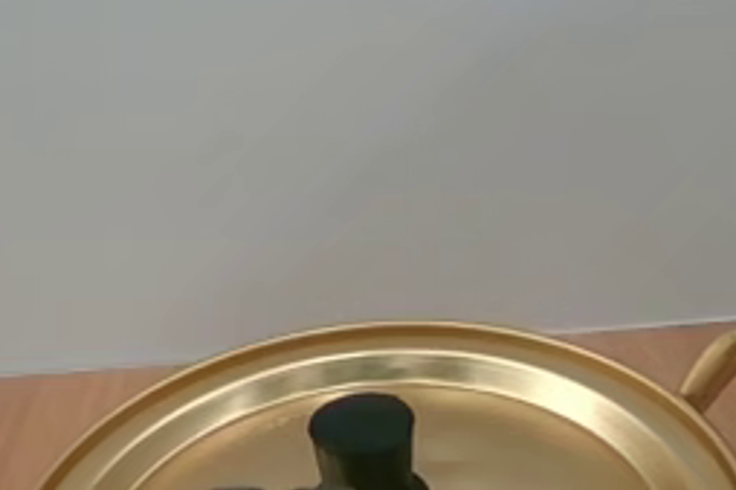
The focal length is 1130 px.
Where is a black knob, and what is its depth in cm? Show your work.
Location: (363, 456)
Edge pixels: (324, 479), (412, 460)
Size in pixels = √((412 - 324)² + (479 - 460)²) = 90 px
Physical size ≈ 1.9 cm
Depth = focal length × physical size / size in pixels = 1130 × 1.9 / 90 = 23.9 cm
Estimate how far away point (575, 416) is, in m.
0.293
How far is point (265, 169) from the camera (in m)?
0.415
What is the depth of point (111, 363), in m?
0.449
